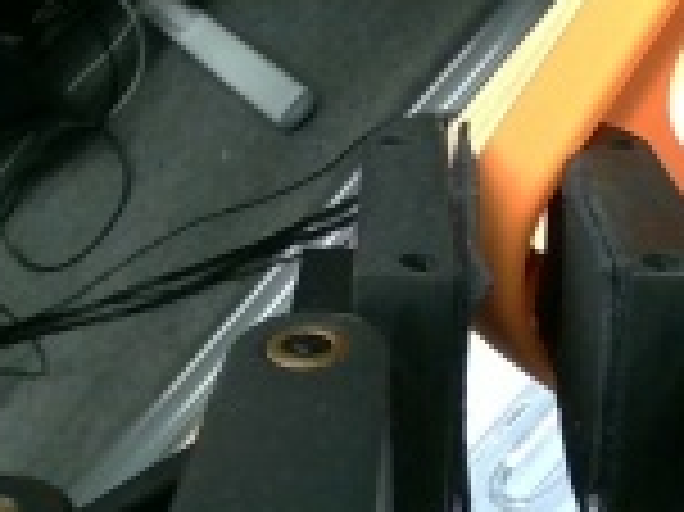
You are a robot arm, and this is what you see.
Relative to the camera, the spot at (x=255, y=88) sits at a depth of 149.6 cm.
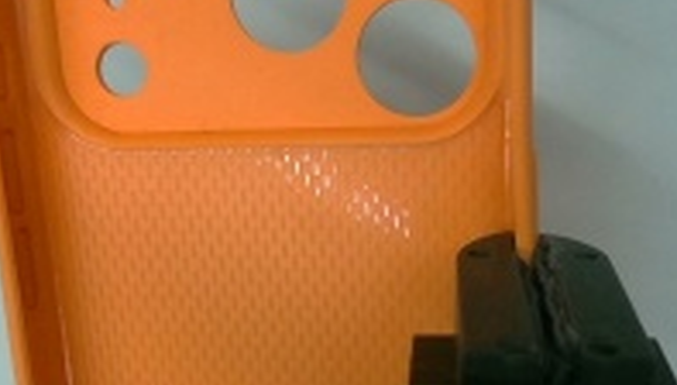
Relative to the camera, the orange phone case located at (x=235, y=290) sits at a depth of 9.8 cm.
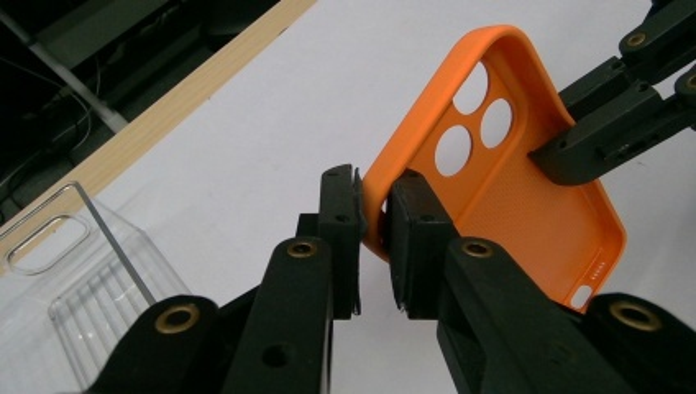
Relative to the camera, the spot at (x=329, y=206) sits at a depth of 8.9 cm.
